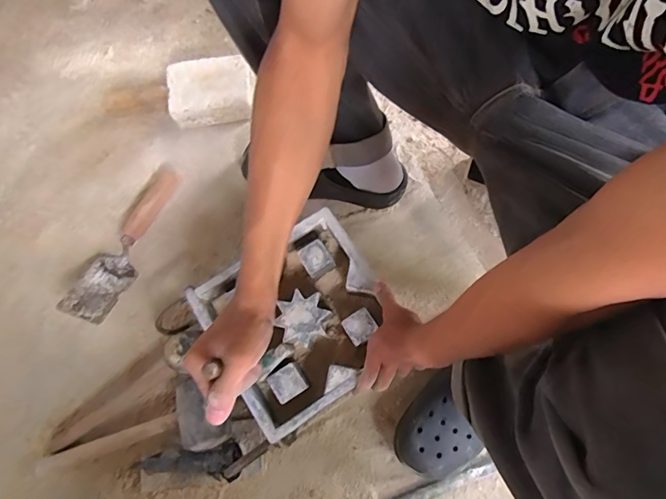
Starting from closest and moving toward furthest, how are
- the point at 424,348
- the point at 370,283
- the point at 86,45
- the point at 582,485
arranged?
the point at 582,485, the point at 424,348, the point at 370,283, the point at 86,45

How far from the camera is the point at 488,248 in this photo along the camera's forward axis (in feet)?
2.129

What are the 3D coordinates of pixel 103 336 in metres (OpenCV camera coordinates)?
(-0.364, 0.141, 0.696)

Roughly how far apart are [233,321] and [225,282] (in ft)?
0.670

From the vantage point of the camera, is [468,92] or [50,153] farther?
[50,153]

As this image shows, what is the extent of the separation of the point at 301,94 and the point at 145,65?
0.593 meters

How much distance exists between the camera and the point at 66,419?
0.670 meters

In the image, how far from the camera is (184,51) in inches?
33.27

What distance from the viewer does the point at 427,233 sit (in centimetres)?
71.5

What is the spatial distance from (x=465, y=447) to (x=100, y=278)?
612 mm

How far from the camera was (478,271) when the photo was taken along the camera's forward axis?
687mm

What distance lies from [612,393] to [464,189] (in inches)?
17.70

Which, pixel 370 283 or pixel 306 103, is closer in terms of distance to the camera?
pixel 306 103

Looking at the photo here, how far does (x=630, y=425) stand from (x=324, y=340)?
0.441 metres

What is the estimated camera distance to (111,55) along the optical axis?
0.852 meters

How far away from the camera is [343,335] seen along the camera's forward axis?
58.6 cm

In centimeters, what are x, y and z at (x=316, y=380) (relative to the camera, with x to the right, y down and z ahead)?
(-2.0, 17.8, 56.6)

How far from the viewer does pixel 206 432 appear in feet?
1.914

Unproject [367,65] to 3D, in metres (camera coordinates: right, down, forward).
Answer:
(0.041, -0.204, 0.473)

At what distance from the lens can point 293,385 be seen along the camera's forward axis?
0.535 meters

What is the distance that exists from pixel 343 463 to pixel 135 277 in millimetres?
449

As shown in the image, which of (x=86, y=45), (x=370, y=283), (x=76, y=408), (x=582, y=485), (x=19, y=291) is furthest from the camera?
(x=86, y=45)

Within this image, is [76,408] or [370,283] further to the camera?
[76,408]
